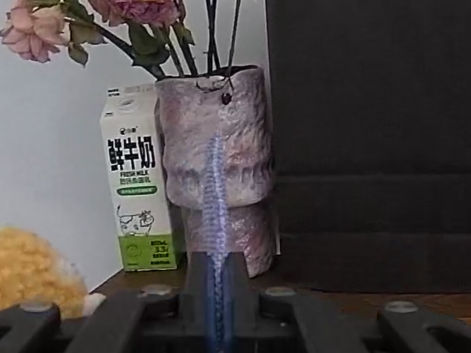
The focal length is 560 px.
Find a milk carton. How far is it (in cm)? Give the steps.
Position in the image: (129, 117)
Edge pixels: (124, 89), (151, 269)
Span in the image = √((151 − 124)² + (269 − 89)²) = 182 px
Physical span ≈ 23.1 cm
Distance = focal length × physical span / span in the image = 560 × 23.1 / 182 = 71.1 cm
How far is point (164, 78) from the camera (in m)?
0.639
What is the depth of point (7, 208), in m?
0.925
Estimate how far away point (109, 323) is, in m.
0.085
